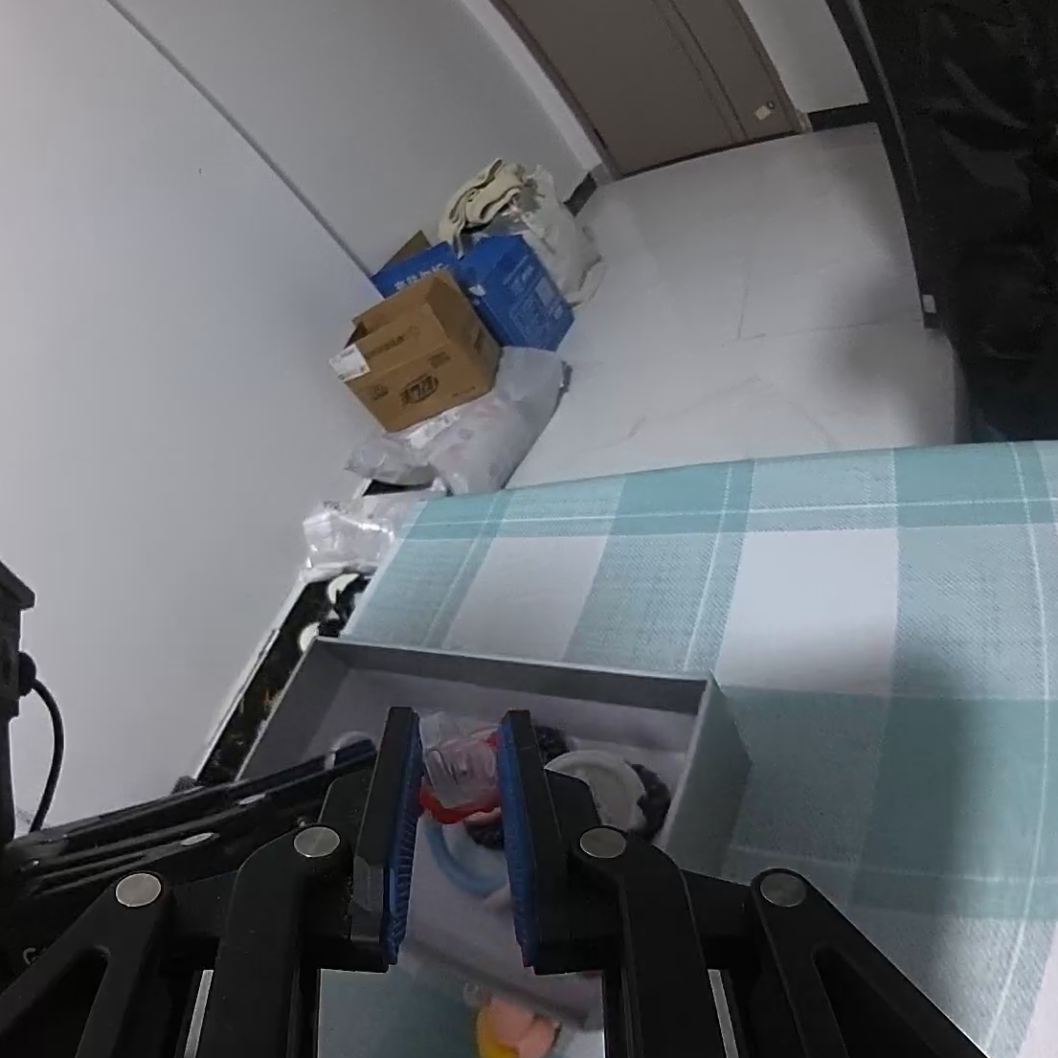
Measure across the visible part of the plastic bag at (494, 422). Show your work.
Actual span ≈ 40.7 cm
Opposite edges: (404, 483), (567, 374)
Apparent span = √((567 - 404)² + (483 - 374)²) = 196 px
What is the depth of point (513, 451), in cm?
109.7
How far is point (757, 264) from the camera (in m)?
1.09
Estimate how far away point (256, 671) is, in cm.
109.7
